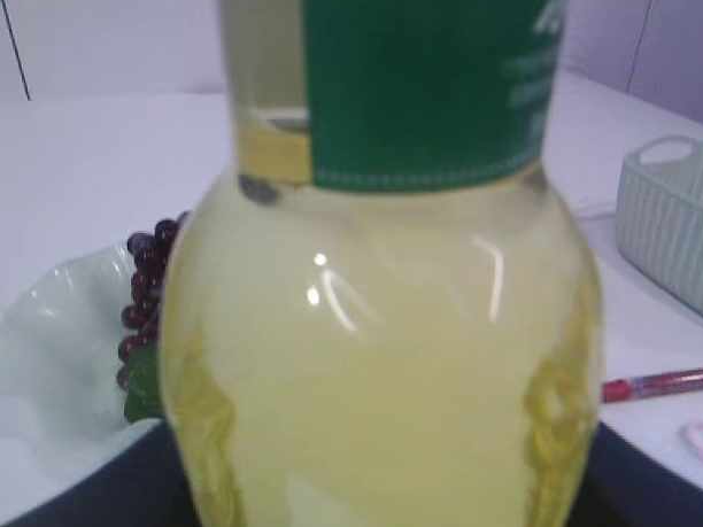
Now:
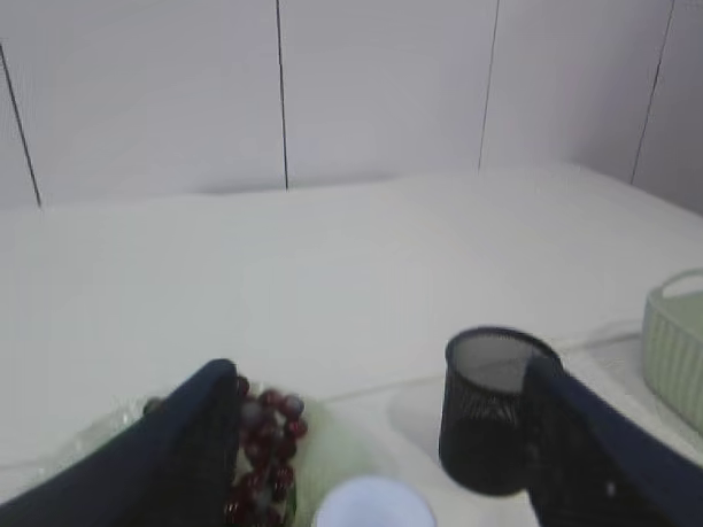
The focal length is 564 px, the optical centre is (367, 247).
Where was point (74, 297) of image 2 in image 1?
[66, 181]
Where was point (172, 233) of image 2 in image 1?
[163, 130]
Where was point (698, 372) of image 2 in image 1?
[669, 224]
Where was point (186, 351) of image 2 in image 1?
hidden
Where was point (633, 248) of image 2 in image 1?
[621, 143]
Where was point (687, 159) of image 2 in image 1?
[684, 71]
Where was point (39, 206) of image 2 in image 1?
[31, 107]
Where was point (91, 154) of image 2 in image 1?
[80, 53]
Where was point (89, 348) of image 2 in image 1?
[81, 220]
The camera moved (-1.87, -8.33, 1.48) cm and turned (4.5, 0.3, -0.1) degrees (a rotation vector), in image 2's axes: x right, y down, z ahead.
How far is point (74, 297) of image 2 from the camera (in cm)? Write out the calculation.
In image 1: (66, 181)
Lens distortion: small
Without the rotation = (66, 181) rotated by (-4.5, -0.3, 0.1) degrees = (64, 225)
Disparity in y = 225 - 297 = -72 px
Pixels from centre = 225 - 247 = -22 px
Depth = (focal length · move down - pixels from centre · move ahead) / disparity = (564 · (-8.33) - (-22) · 1.48) / (-72) = (-4698.12 - (-32.56)) / (-72) = -4665.56 / (-72) = 64.8 cm
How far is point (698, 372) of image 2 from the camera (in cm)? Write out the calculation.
In image 1: (669, 224)
Lens distortion: small
Without the rotation = (669, 224) rotated by (-4.5, -0.3, 0.1) degrees = (665, 269)
Disparity in y = 269 - 372 = -103 px
Pixels from centre = 269 - 247 = 22 px
Depth = (focal length · move down - pixels from centre · move ahead) / disparity = (564 · (-8.33) - 22 · 1.48) / (-103) = (-4698.12 - 32.56) / (-103) = -4730.68 / (-103) = 45.9 cm
